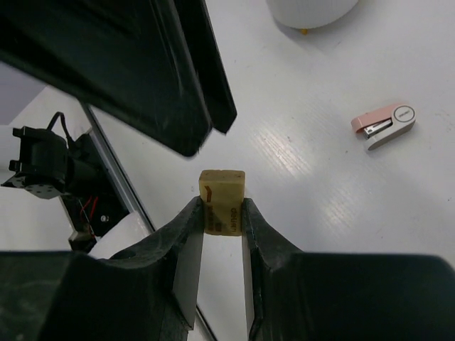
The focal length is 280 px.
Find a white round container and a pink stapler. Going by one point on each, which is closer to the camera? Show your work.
White round container: at (293, 13), depth ≈ 37.8 cm
Pink stapler: at (381, 124), depth ≈ 32.7 cm
Comparison: 32.7 < 37.8
Closer to the camera: pink stapler
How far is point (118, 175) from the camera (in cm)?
48.0
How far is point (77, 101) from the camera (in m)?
0.565
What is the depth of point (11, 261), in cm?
3.3
